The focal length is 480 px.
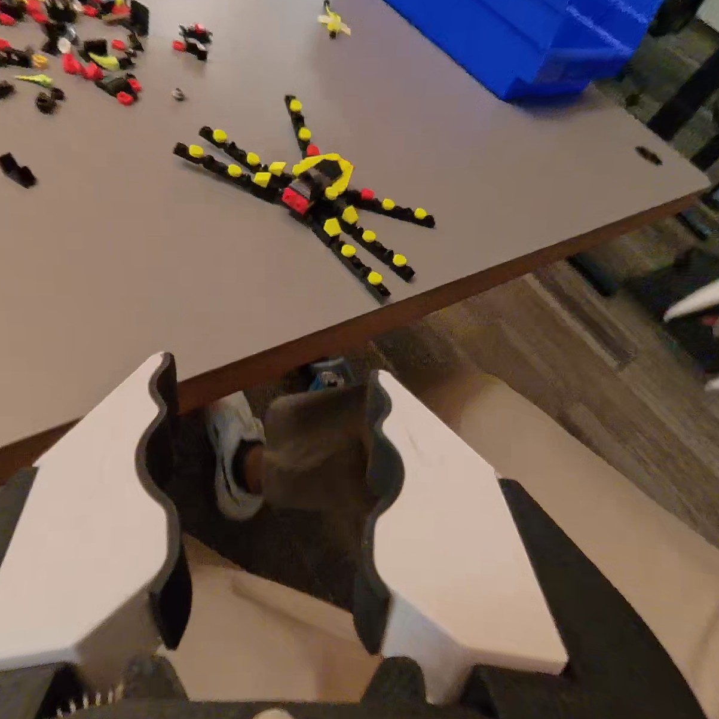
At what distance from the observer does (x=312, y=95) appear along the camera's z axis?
0.410 metres

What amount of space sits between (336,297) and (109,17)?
0.276m

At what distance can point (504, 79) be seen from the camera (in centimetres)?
54.9

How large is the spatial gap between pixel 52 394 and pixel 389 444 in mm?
143

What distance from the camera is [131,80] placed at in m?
0.314

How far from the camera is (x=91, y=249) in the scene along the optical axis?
8.78 inches

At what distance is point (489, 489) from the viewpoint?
9.1 centimetres

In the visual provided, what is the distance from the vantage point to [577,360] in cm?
166.6

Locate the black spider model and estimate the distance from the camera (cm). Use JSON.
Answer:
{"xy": [314, 193], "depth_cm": 29.1}

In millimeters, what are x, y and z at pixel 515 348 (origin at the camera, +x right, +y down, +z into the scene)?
(453, -14, 1570)

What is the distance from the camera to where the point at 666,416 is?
1680mm

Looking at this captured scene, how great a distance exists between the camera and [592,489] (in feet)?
1.112

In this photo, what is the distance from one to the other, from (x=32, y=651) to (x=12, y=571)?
0.59 inches

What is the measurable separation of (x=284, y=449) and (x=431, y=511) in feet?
1.181

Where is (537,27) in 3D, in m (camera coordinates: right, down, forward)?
(0.153, -0.295, 0.512)
